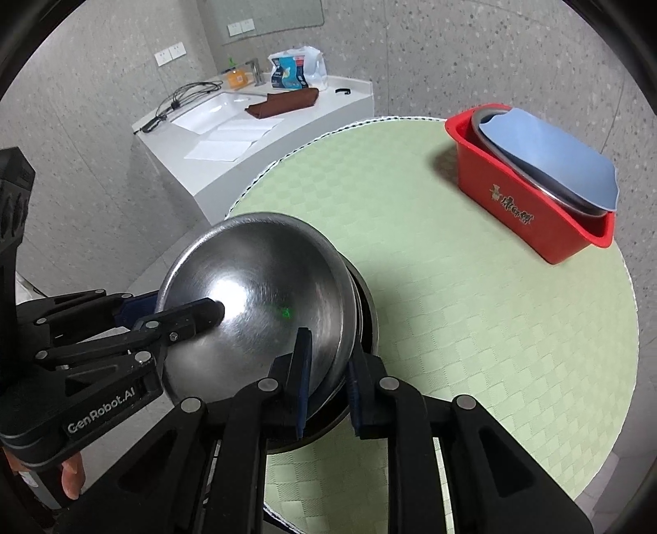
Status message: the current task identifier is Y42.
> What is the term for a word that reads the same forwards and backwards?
A palindrome
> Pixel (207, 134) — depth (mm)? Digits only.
621
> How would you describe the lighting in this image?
Bright and fairly even, with some reflections
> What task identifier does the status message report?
Y42
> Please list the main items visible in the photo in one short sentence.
The photo shows metal bowls, a red container, a round table, a white counter with papers and a cable, and a black gripper.
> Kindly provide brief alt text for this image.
Gripper beside metal bowls on a round table
